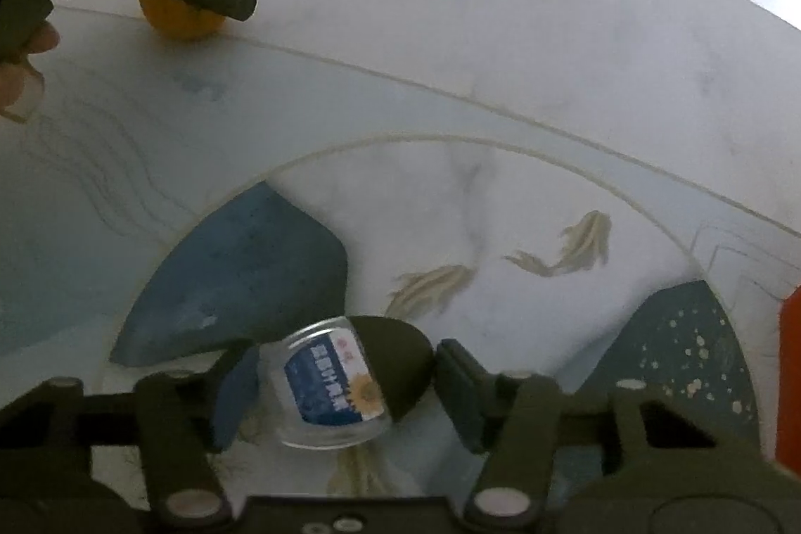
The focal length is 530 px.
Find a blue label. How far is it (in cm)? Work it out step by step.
Location: (316, 377)
Opposite edges: (304, 347), (335, 426)
Apparent size = sqrt((335 - 304)**2 + (426 - 347)**2) = 85 px
Real size ~ 2.5 cm
Depth = focal length * real size / apparent size = 530 * 2.5 / 85 = 15.6 cm
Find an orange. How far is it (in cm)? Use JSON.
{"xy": [178, 21], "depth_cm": 24.8}
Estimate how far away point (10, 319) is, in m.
0.174
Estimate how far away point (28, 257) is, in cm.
19.0
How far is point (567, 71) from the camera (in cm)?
25.7
